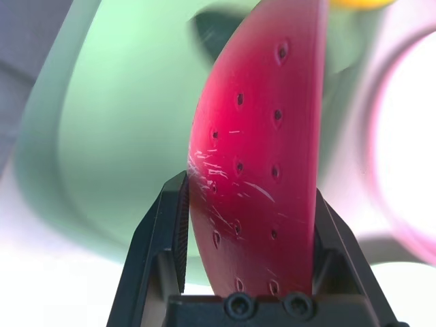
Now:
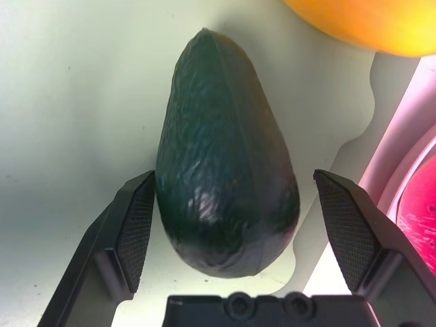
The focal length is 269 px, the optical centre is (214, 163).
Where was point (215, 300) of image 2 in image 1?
on the gripper
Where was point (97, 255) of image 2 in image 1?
on the gripper
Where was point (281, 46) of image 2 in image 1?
out of view
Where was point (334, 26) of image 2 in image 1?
out of view
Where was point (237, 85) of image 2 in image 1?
out of view
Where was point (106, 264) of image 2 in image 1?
on the gripper
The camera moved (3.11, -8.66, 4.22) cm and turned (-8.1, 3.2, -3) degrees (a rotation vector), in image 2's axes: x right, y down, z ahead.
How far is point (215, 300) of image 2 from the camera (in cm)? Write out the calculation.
Match in image 1: it moves with the camera, so can't triangulate
Depth ≈ 6.1 cm
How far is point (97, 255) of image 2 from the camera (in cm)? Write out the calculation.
Match in image 1: it moves with the camera, so can't triangulate
Depth ≈ 7.4 cm
